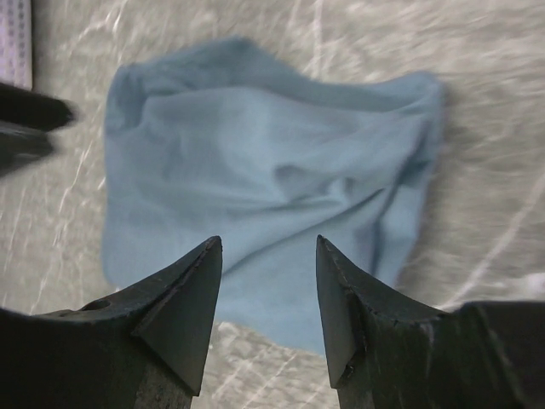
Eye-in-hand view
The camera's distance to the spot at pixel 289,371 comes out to thirty centimetres.
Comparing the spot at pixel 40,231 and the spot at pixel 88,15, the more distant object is the spot at pixel 40,231.
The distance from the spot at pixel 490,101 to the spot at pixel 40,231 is fifty-seven centimetres.
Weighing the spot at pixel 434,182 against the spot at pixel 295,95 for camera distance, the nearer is the spot at pixel 434,182.
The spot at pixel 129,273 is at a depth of thirty-three centimetres.
